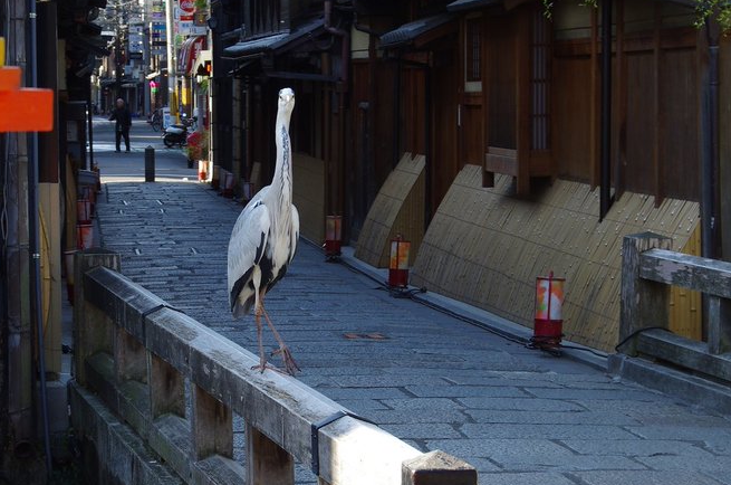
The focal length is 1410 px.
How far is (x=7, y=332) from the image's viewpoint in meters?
9.88

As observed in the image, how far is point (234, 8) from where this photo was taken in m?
37.4

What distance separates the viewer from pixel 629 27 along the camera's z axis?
520 inches

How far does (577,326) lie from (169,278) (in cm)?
661

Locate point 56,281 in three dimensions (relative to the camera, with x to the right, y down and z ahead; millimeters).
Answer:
(-2430, 304, 11016)

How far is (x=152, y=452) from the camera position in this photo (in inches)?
341

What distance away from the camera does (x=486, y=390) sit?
403 inches

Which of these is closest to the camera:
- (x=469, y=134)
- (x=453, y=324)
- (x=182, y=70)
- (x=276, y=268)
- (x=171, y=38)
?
(x=276, y=268)

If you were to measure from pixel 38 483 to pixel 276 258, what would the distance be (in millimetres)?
2688

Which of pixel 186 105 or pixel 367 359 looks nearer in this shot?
pixel 367 359

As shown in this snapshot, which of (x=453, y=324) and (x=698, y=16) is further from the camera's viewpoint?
(x=453, y=324)

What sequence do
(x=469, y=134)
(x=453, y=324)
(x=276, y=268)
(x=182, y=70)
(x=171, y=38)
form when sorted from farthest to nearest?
(x=171, y=38), (x=182, y=70), (x=469, y=134), (x=453, y=324), (x=276, y=268)

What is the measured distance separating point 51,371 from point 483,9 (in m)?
7.13

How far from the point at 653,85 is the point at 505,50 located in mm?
3217

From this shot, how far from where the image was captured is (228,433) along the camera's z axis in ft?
25.4

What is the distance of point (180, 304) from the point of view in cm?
1578

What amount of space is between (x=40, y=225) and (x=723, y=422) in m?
5.20

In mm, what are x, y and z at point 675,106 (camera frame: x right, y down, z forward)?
(2699, -1183, 12445)

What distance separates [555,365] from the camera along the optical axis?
39.3 ft

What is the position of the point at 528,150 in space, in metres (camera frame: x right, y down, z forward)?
(1.72, -0.98, 15.04)

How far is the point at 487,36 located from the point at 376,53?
5.57 meters

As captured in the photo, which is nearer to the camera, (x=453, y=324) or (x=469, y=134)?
(x=453, y=324)

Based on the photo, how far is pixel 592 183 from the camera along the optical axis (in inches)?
558
